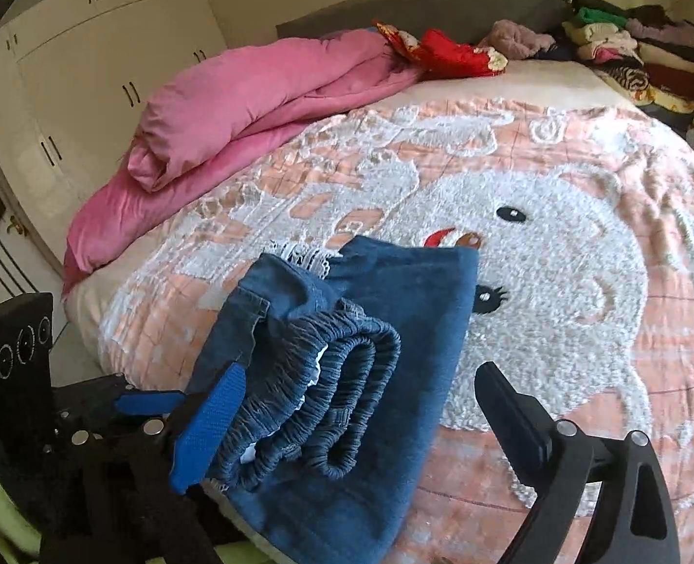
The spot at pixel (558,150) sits 0.30 m from the camera.
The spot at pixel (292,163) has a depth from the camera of 0.49 m.
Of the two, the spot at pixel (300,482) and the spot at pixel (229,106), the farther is the spot at pixel (229,106).
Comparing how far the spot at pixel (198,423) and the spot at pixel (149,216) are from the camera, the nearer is the spot at pixel (198,423).
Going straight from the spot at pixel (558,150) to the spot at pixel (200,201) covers 0.63 m.
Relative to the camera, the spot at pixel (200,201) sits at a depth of 0.53 m.
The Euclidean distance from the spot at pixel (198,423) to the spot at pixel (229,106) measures 0.62 m.
